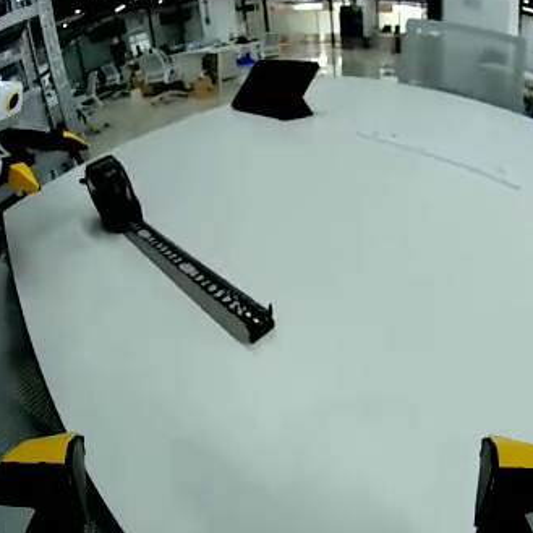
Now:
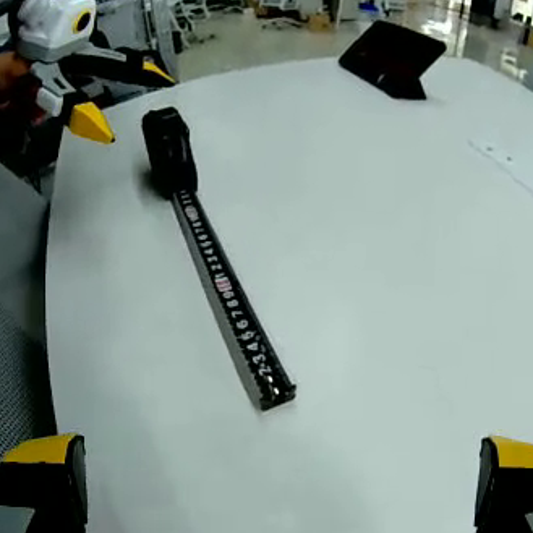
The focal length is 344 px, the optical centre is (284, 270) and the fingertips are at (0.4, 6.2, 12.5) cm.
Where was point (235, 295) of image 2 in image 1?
[201, 272]
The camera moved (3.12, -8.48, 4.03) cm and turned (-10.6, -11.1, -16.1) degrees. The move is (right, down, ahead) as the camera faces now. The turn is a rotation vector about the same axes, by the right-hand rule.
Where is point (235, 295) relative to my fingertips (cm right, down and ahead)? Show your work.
Match in image 1: (201, 272)
Lens distortion: small
Without the rotation = (201, 272) rotated by (10.6, 11.1, 16.1) degrees = (279, 195)
Disparity in y = 195 − 295 = -100 px
Pixels from centre = 195 − 270 = -75 px
Depth = (focal length × move down − pixels from centre × move ahead) / disparity = (344 × (-8.48) − (-75) × 4.03) / (-100) = (-2917.12 − (-302.25)) / (-100) = -2614.87 / (-100) = 26.1 cm
Right of the camera = (x − centre x) × depth / focal length = (235 − 284) × 26.1 / 344 = -3.7 cm
Down from the camera = (y − centre y) × depth / focal length = (295 − 270) × 26.1 / 344 = 1.9 cm
Offset = (right, down, depth) − fingertips = (-3.7, 1.9, 26.1) − (0.4, 6.2, 12.5) = (-4.1, -4.3, 13.6) cm
Between the fingers? no
